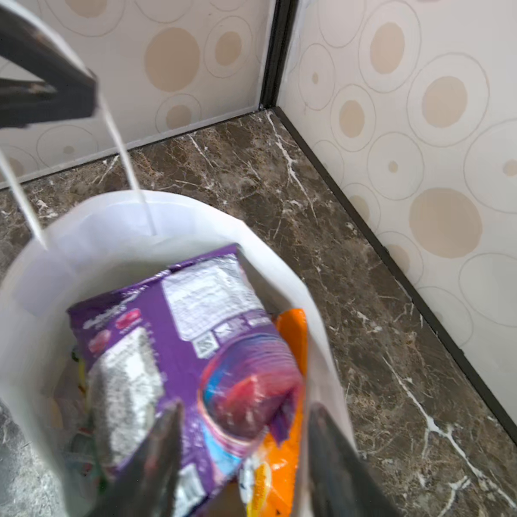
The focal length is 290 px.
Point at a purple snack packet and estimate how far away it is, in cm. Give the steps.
Pixel: (179, 336)
Opposite edges: (145, 280), (226, 482)
Size in pixels = sqrt((226 - 145)^2 + (482 - 280)^2) = 218 px
Real size ≈ 12.3 cm
Depth = focal length * real size / size in pixels = 290 * 12.3 / 218 = 16.4 cm
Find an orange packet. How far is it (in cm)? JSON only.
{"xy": [268, 471], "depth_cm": 17.5}
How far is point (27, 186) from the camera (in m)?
0.49
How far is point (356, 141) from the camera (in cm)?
51.6
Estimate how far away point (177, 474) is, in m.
0.07
